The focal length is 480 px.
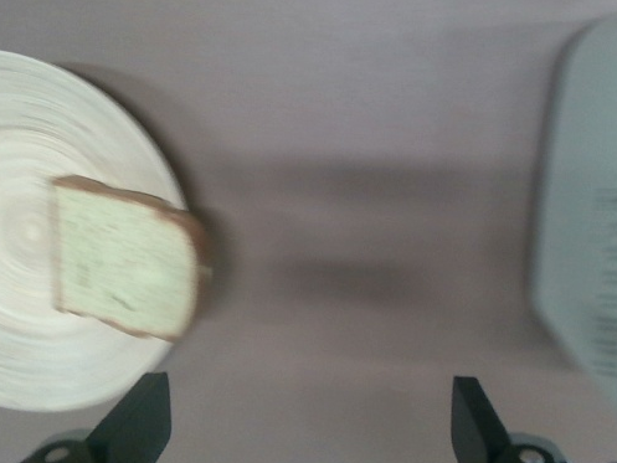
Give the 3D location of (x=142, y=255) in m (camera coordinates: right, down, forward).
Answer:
(-0.127, 0.018, 0.380)

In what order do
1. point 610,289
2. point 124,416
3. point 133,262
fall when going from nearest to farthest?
1. point 124,416
2. point 610,289
3. point 133,262

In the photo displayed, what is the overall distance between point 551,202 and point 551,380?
6.61 inches

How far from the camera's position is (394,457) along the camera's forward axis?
1.484 feet

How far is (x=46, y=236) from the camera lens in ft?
1.426

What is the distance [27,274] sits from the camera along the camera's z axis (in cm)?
44.7

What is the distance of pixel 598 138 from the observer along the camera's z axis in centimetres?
26.1

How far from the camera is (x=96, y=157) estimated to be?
39.6 centimetres

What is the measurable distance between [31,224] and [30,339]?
0.351 ft

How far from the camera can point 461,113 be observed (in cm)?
36.3

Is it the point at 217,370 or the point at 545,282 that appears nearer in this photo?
the point at 545,282

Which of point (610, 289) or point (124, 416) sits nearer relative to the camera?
point (124, 416)

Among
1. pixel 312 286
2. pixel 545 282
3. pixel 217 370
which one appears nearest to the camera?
pixel 545 282

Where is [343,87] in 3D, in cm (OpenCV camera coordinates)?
(2.8, -11.3, 37.2)

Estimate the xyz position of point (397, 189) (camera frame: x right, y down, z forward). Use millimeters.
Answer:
(73, -35, 386)

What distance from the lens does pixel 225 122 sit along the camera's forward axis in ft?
1.293

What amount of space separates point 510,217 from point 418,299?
0.337ft

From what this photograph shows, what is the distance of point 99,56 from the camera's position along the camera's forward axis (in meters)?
0.395

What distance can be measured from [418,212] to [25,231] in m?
0.340

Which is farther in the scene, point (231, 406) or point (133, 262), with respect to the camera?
point (231, 406)

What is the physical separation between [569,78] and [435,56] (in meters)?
0.099

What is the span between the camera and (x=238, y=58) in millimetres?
378

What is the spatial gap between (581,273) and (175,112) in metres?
0.322
